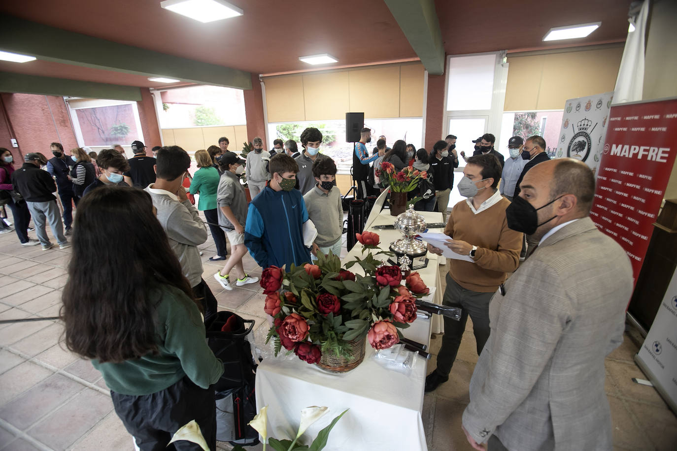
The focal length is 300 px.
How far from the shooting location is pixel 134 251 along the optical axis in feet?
2.98

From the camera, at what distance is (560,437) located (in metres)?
0.94

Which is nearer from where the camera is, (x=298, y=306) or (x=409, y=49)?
(x=298, y=306)

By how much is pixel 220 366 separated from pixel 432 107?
666 cm

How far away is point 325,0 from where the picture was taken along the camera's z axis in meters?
3.25

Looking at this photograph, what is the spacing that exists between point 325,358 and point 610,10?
17.8 feet

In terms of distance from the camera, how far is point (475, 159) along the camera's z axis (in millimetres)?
1761

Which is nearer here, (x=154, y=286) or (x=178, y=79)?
(x=154, y=286)

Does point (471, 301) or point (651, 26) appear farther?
point (651, 26)

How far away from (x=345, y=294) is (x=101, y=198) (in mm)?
820

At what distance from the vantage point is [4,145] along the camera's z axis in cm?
878

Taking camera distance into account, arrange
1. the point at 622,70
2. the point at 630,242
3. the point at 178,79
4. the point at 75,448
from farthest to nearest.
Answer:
1. the point at 178,79
2. the point at 622,70
3. the point at 630,242
4. the point at 75,448

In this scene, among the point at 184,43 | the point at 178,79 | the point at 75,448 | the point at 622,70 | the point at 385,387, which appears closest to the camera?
the point at 385,387

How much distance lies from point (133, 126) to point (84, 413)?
1104 cm

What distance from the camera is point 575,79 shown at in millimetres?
5566

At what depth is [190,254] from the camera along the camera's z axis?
1.98 metres

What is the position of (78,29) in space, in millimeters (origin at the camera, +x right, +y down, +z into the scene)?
(-3569, -2691, 4090)

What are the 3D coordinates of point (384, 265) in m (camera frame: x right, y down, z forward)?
(0.18, 0.16, 1.18)

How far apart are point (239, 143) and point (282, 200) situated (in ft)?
25.2

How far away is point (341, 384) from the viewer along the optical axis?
1.16 m

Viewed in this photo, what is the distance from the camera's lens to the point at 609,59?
5293 mm

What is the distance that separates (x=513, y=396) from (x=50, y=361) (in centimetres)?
343

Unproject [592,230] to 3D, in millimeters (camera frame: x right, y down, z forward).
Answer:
(782, 14, 917)
